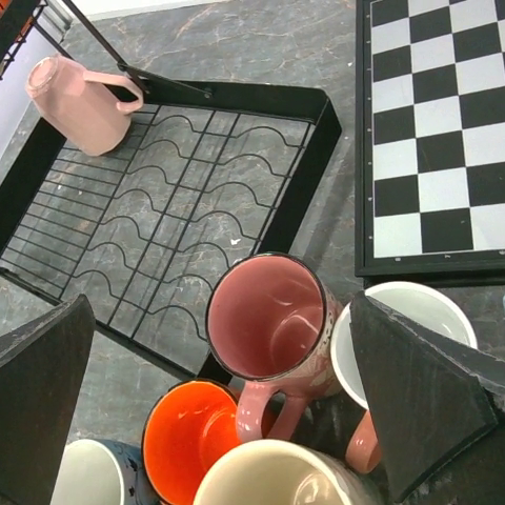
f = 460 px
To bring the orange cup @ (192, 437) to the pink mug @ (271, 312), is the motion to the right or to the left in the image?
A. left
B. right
B

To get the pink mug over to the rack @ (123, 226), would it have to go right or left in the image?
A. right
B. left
B

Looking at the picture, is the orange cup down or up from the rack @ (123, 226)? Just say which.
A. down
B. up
A

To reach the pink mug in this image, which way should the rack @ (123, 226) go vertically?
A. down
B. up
A

